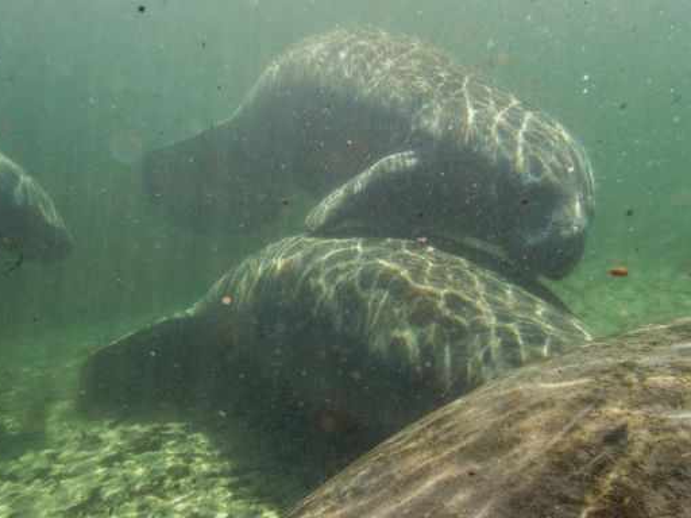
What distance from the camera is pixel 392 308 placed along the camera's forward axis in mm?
4916

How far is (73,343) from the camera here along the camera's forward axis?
34.9 ft

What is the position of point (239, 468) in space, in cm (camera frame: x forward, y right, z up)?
(492, -101, -199)

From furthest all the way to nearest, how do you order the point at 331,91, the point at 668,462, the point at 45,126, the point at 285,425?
the point at 45,126 > the point at 331,91 > the point at 285,425 > the point at 668,462

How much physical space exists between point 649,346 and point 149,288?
12.9 meters

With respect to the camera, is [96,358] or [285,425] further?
[96,358]

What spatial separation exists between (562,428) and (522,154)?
19.7ft

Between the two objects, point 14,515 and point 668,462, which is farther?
point 14,515

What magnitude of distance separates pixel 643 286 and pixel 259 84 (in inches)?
358

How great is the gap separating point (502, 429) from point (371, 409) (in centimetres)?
311

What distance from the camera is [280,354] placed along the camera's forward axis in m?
5.83

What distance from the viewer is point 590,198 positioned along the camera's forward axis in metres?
7.11

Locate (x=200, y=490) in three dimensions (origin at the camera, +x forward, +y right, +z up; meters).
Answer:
(4.47, -1.26, -2.01)

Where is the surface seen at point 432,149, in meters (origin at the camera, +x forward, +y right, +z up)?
(7.50, 1.24, 1.57)

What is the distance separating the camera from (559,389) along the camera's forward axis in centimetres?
184

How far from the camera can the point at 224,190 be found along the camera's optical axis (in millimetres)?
12720

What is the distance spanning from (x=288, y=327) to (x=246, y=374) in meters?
1.41

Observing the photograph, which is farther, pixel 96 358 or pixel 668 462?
pixel 96 358

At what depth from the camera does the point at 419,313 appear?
15.7 ft

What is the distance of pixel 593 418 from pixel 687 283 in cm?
1116

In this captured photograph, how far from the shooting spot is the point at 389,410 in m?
4.54

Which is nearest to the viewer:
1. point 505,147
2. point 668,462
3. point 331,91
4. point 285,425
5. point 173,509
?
point 668,462

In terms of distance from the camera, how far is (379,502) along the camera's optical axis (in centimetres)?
161
